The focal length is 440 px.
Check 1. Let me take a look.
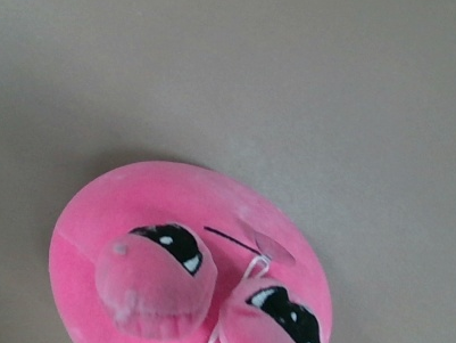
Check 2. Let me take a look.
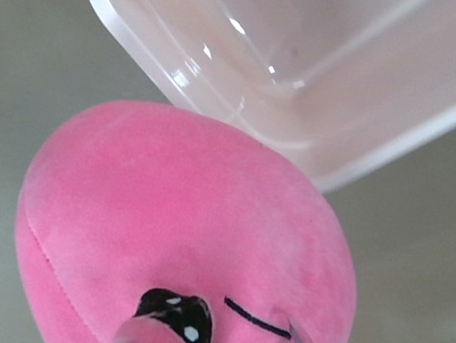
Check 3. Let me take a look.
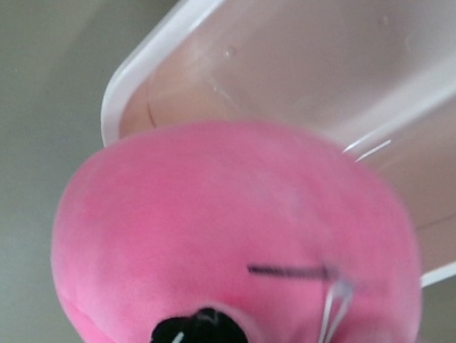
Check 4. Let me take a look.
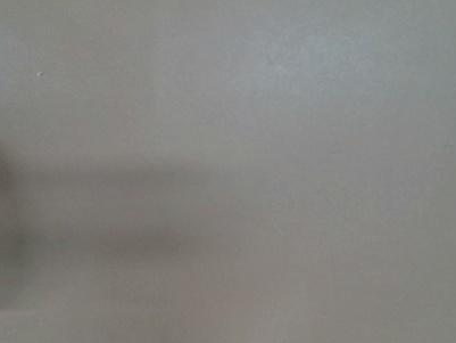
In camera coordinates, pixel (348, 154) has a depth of 615 mm.
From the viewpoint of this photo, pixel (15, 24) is 586 mm away.
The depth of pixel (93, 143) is 612 mm.
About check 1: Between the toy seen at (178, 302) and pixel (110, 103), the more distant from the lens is pixel (110, 103).
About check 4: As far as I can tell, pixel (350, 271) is 642 mm from the camera.
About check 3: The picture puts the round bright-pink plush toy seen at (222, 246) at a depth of 171 mm.
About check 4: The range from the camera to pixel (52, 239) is 634 mm.
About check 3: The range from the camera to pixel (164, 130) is 208 mm.
